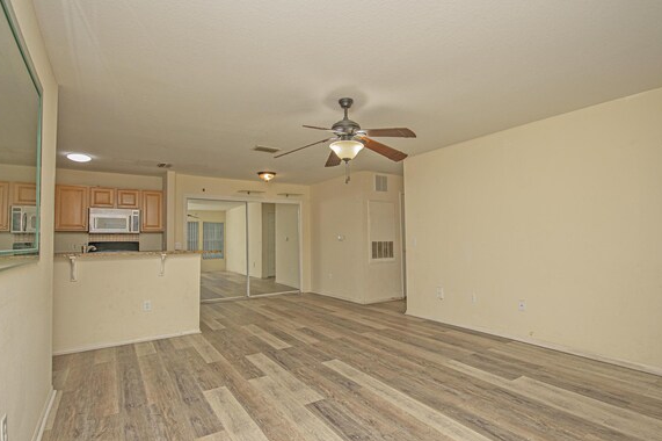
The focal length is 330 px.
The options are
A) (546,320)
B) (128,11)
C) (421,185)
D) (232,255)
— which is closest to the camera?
(128,11)

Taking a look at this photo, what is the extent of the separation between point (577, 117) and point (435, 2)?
251 cm

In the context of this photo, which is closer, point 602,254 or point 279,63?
point 279,63

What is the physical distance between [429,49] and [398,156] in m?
1.00

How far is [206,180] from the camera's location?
20.9 feet

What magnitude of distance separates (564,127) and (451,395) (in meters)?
2.94

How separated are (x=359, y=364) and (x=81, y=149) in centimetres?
451

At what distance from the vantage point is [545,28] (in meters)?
2.06

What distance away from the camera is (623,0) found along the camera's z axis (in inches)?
73.2

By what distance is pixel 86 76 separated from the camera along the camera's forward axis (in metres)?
2.51

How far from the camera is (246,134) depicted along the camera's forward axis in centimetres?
392

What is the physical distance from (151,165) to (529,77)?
5.30m

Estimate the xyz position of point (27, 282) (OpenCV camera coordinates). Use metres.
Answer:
(-1.60, 0.33, 1.69)

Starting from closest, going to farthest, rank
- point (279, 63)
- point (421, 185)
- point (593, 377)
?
point (279, 63) < point (593, 377) < point (421, 185)

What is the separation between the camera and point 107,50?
220 cm

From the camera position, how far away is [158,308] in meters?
4.02

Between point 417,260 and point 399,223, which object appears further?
point 399,223

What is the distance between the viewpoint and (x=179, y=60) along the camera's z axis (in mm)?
2338

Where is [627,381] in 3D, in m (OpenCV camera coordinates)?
(2.44, 1.33, 2.74)

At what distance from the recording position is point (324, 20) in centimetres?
194

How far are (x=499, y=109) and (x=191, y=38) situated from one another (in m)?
2.84

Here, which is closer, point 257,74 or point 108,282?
point 257,74

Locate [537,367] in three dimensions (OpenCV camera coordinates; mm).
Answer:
(1891, 1350, 3029)
